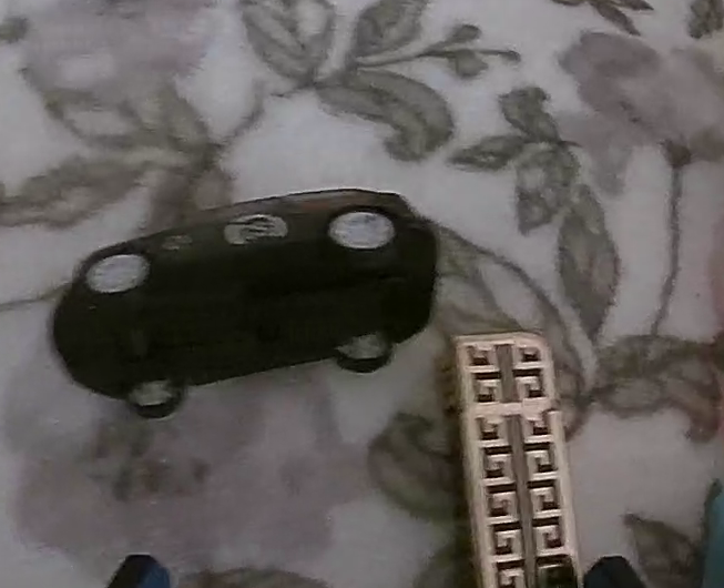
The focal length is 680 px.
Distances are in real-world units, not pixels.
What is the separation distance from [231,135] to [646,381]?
116 mm

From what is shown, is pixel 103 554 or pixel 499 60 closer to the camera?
pixel 103 554

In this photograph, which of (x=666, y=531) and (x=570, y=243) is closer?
(x=666, y=531)

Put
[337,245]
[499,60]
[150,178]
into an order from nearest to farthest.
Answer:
[337,245] < [150,178] < [499,60]

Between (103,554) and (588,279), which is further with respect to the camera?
(588,279)

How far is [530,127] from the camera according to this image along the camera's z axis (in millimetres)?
172

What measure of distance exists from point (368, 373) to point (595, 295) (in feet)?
0.192

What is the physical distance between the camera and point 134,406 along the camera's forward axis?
0.437 feet

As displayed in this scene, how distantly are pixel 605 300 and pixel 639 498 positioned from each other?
4.8cm

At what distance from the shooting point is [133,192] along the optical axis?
15.5 cm

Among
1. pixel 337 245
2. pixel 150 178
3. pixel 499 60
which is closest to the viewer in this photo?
pixel 337 245

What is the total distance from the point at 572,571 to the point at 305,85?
13.1 centimetres

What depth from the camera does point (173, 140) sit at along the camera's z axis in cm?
16.1

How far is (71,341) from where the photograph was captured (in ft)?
0.385

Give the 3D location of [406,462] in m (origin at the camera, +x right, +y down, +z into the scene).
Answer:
(0.009, 0.035, 0.139)

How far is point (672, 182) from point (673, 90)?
3.5 centimetres

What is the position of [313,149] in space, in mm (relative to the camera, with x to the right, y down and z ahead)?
(-12, -35, 163)

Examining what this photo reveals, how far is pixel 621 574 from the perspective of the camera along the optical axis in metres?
0.099

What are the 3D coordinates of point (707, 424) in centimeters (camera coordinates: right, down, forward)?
(8.4, 2.9, 14.8)

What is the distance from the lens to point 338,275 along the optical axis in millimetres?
122

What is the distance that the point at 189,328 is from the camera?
12.3cm

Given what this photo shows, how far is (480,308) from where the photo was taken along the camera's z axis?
0.500 ft

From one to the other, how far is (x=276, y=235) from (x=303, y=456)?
4.7 cm
